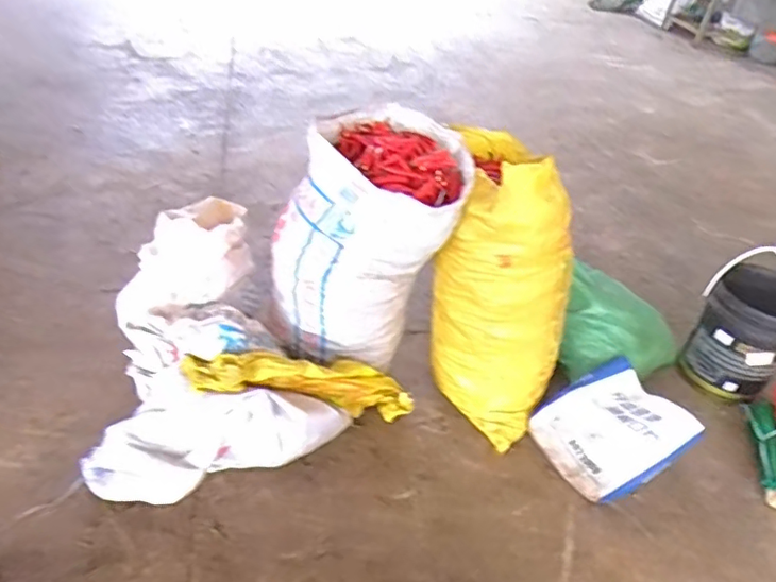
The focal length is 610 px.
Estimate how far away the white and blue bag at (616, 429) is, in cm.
176.1
